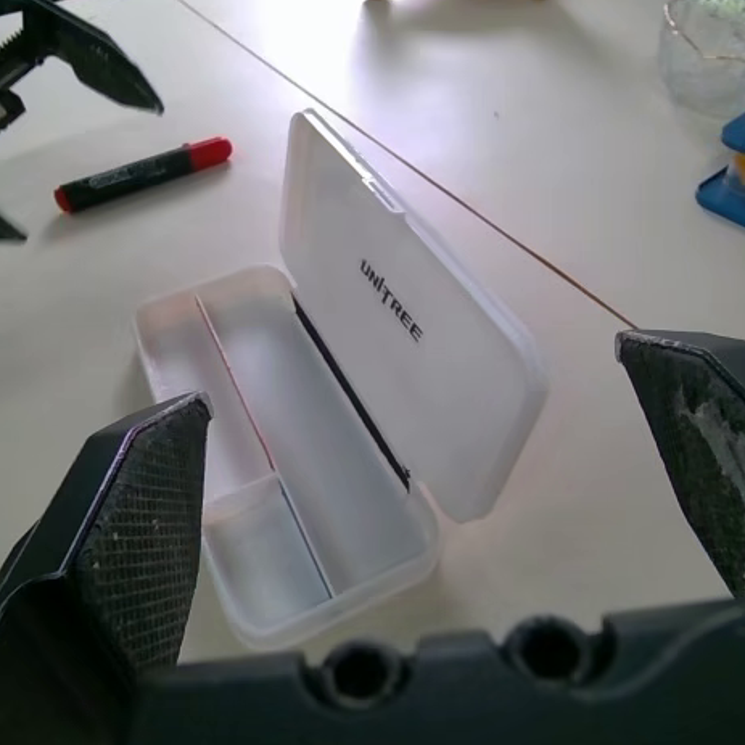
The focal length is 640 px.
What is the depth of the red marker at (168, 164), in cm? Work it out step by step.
Physical size ≈ 12.2 cm
Opposite edges: (57, 202), (230, 144)
Apparent size = √((230 − 57)² + (202 − 144)²) = 182 px
Distance = focal length × physical size ÷ apparent size = 640 × 12.2 ÷ 182 = 42.9 cm
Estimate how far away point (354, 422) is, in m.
0.29
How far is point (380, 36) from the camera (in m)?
0.58
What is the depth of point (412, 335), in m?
0.25
